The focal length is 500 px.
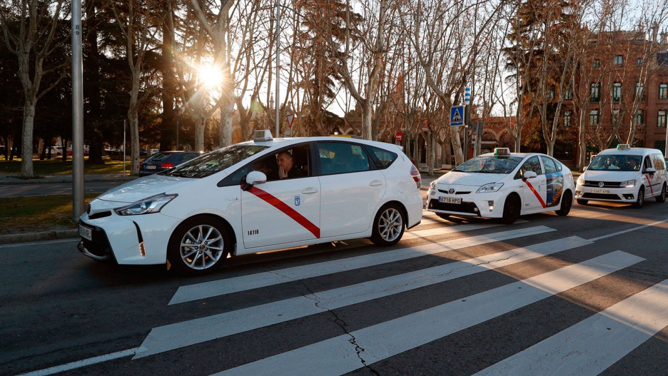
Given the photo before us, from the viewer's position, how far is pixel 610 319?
462 centimetres

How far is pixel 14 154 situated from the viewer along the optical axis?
66500mm

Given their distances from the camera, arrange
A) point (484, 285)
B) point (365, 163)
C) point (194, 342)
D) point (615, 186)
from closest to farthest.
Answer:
point (194, 342), point (484, 285), point (365, 163), point (615, 186)

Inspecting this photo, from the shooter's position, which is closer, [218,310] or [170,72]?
[218,310]

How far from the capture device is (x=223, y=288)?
17.6 ft

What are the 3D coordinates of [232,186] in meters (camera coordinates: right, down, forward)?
(-1.21, -0.01, 5.96)

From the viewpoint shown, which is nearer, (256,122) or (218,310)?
(218,310)

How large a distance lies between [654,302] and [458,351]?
2752 millimetres

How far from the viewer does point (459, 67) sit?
1172 inches

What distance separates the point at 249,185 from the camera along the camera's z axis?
238 inches

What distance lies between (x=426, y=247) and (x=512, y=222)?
3428 mm

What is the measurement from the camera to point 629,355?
381cm

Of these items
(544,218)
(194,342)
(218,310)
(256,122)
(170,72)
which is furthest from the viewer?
(256,122)

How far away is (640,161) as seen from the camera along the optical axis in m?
15.0

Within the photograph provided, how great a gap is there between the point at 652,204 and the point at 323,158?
13391mm

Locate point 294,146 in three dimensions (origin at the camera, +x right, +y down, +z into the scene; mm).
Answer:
(-535, -563, 6738)

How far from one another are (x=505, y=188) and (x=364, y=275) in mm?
5300

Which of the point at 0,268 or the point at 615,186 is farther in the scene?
the point at 615,186

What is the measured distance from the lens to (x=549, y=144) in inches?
1421

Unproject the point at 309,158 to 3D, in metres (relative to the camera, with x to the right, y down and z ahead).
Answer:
(-0.34, -0.40, 6.80)

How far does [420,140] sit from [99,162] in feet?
152

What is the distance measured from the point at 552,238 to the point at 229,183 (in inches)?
232

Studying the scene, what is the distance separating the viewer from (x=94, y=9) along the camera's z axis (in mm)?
33625
